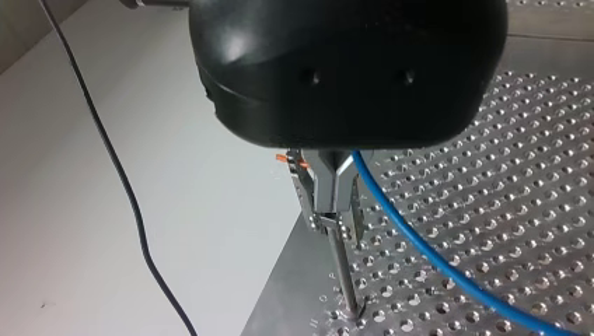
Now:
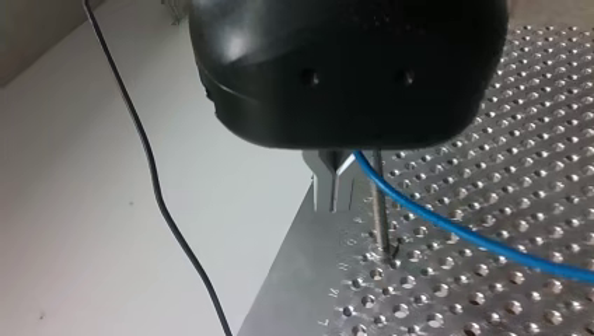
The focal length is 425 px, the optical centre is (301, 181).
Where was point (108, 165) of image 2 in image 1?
[104, 159]
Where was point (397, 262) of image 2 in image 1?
[362, 321]
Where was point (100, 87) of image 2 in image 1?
[95, 77]
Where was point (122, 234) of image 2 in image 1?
[117, 230]
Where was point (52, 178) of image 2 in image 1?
[48, 170]
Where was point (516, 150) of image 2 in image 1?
[480, 210]
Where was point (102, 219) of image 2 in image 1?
[98, 213]
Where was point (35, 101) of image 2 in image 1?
[31, 89]
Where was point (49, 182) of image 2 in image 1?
[45, 174]
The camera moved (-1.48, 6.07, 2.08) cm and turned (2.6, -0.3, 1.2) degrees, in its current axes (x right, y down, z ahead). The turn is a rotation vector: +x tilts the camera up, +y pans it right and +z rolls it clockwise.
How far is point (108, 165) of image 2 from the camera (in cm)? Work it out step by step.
Match in image 1: (104, 159)
Lens distortion: small
Without the rotation = (104, 159) rotated by (-2.6, 0.3, -1.2) degrees = (107, 182)
Parallax in y = 182 − 165 = 17 px
Pixels from centre = 182 − 181 = 1 px
Depth = (focal length × move down − pixels from centre × move ahead) ÷ parallax = (425 × 6.07 − 1 × 2.08) ÷ 17 = (2579.75 − 2.08) ÷ 17 = 2577.67 ÷ 17 = 151.6 cm
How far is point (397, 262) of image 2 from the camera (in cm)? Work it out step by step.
Match in image 1: (362, 321)
Lens distortion: small
Without the rotation = (362, 321) rotated by (-2.6, 0.3, -1.2) degrees = (368, 341)
Parallax in y = 341 − 262 = 79 px
Pixels from centre = 341 − 181 = 160 px
Depth = (focal length × move down − pixels from centre × move ahead) ÷ parallax = (425 × 6.07 − 160 × 2.08) ÷ 79 = (2579.75 − 332.8) ÷ 79 = 2246.95 ÷ 79 = 28.4 cm
